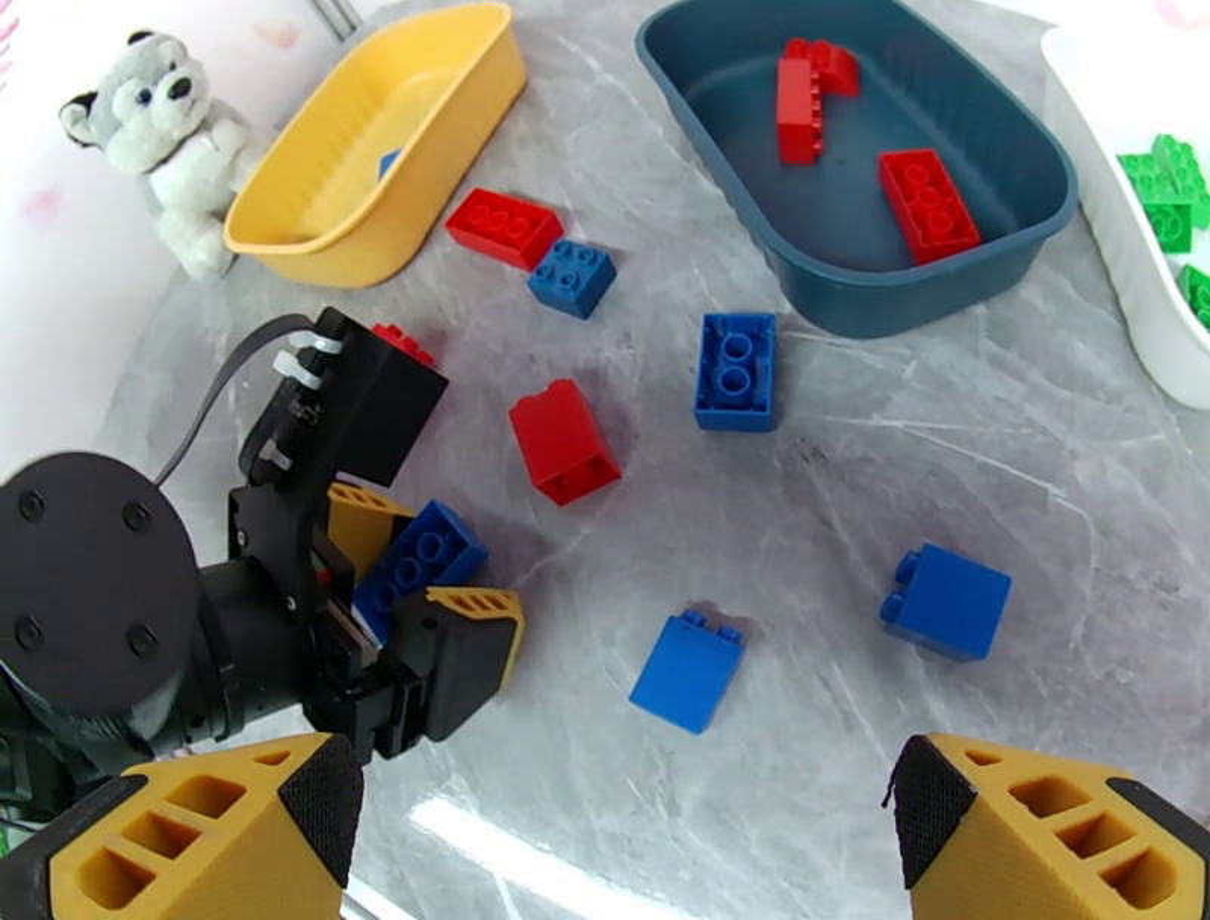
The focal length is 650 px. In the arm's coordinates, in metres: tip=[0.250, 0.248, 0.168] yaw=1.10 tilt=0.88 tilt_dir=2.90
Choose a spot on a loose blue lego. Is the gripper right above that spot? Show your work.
Loose blue lego: pixel (688, 671)
Spot straight below the gripper: (735, 732)
Gap right in the image ≈ -0.016 m
Gap up in the image ≈ 0.024 m
Image right, in the arm's axes = (cos(yaw), sin(yaw)) = (cos(1.10), sin(1.10)) = (0.454, 0.891)
Image up, in the arm's axes = (-sin(yaw), cos(yaw)) = (-0.891, 0.454)
Move = gap right * image right + gap up * image up = -0.016 * (0.454, 0.891) + 0.024 * (-0.891, 0.454) = (-0.029, -0.003) m
New position = tip + move = (0.250, 0.248) + (-0.029, -0.003) = (0.221, 0.245) m
Length of the move = sqrt((-0.029)^2 + (-0.003)^2) = 0.029 m
Lined up (within 0.02 m)? 0.029 >= 0.02, so no
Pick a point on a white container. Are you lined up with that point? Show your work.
White container: pixel (1120, 257)
Spot straight below the gripper: (735, 732)
Gap right in the image ≈ 0.216 m
Gap up in the image ≈ 0.188 m
Image right, in the arm's axes = (cos(yaw), sin(yaw)) = (cos(1.10), sin(1.10)) = (0.454, 0.891)
Image up, in the arm's axes = (-sin(yaw), cos(yaw)) = (-0.891, 0.454)
Move = gap right * image right + gap up * image up = 0.216 * (0.454, 0.891) + 0.188 * (-0.891, 0.454) = (-0.069, 0.278) m
New position = tip + move = (0.250, 0.248) + (-0.069, 0.278) = (0.181, 0.526) m
Length of the move = sqrt((-0.069)^2 + 0.278^2) = 0.286 m
Lined up (within 0.02 m)? 0.286 >= 0.02, so no
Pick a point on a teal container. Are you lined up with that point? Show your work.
Teal container: pixel (909, 91)
Spot straight below the gripper: (735, 732)
Gap right in the image ≈ 0.141 m
Gap up in the image ≈ 0.332 m
Image right, in the arm's axes = (cos(yaw), sin(yaw)) = (cos(1.10), sin(1.10)) = (0.454, 0.891)
Image up, in the arm's axes = (-sin(yaw), cos(yaw)) = (-0.891, 0.454)
Move = gap right * image right + gap up * image up = 0.141 * (0.454, 0.891) + 0.332 * (-0.891, 0.454) = (-0.232, 0.276) m
New position = tip + move = (0.250, 0.248) + (-0.232, 0.276) = (0.018, 0.524) m
Length of the move = sqrt((-0.232)^2 + 0.276^2) = 0.361 m
Lined up (within 0.02 m)? 0.361 >= 0.02, so no
